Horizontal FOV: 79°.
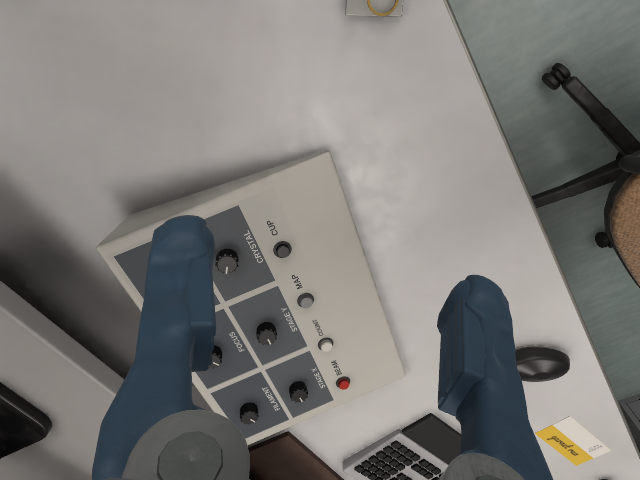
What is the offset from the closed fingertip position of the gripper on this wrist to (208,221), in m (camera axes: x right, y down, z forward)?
(-0.143, -0.034, 0.362)

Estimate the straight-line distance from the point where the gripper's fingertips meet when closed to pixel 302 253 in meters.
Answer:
0.409

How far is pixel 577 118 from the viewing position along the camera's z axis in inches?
46.34

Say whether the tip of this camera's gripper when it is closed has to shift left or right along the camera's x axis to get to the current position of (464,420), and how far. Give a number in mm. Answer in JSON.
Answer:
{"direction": "right", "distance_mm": 30}

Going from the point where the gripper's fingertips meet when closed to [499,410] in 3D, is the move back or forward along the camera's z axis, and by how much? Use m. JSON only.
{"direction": "back", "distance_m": 0.040}

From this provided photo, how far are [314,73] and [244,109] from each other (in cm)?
9.4

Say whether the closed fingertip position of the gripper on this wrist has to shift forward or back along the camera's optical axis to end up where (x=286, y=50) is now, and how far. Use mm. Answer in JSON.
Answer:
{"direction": "forward", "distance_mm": 315}

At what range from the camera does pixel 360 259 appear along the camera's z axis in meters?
0.554

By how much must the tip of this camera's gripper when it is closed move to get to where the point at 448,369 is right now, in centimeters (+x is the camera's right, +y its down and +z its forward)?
(2.9, 2.2, -2.4)

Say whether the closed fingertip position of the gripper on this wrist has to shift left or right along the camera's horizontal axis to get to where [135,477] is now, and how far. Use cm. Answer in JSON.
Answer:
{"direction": "left", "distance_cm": 3.0}

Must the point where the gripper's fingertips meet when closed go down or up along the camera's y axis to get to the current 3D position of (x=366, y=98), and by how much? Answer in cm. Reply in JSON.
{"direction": "up", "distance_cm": 17.8}

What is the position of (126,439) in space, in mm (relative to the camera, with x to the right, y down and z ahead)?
(-30, 31, 61)

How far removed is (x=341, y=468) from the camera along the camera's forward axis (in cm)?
83.6

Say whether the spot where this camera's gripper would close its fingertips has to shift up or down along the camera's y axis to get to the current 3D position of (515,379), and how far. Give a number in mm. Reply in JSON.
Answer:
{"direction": "down", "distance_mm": 22}

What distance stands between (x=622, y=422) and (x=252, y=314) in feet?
2.377

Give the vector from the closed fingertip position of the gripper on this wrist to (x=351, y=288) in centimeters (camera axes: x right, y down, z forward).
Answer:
(4.2, 6.1, 44.9)

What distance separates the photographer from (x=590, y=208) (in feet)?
4.331

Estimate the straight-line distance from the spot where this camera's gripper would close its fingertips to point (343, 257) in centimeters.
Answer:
42.6

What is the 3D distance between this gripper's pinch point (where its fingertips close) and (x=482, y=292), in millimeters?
44

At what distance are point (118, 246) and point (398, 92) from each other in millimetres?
383
